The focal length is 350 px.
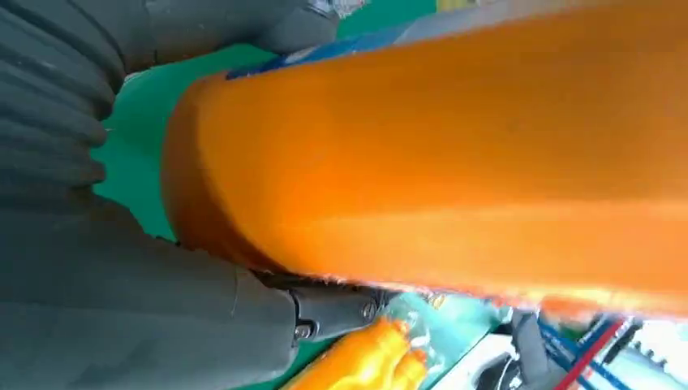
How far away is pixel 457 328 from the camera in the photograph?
0.67m

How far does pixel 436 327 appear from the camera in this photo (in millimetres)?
592

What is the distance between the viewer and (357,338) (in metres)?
0.39

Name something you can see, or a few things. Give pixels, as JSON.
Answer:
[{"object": "plain orange flank", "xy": [453, 171]}]

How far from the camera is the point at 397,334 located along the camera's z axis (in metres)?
0.40

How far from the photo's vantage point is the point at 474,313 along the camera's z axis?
0.68 metres
